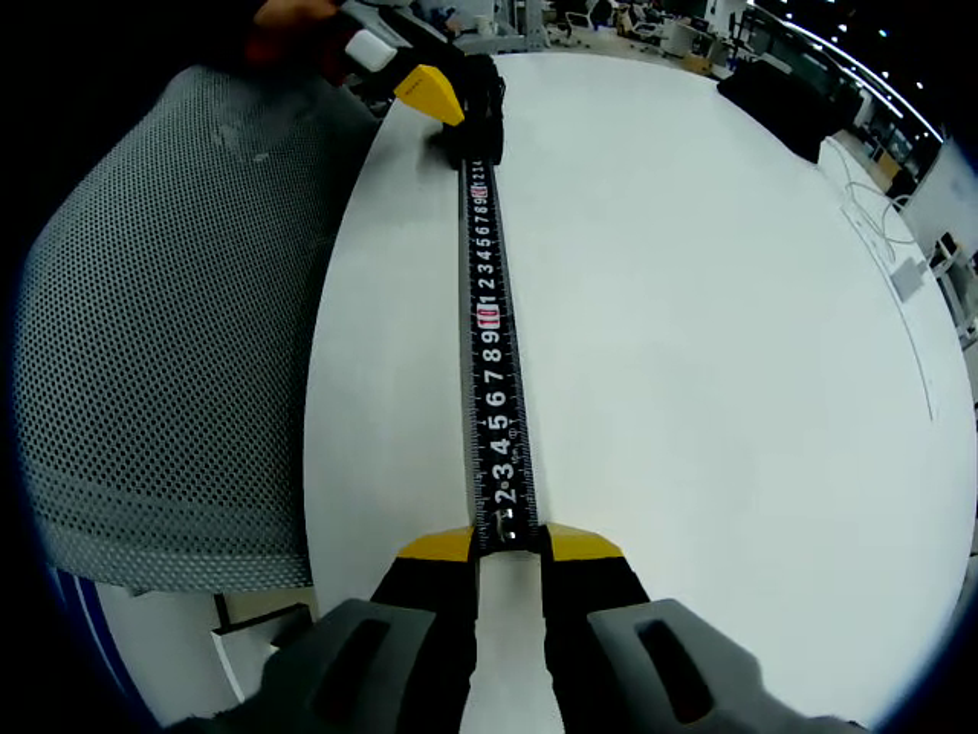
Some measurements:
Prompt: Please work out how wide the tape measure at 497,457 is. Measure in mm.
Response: roughly 24 millimeters

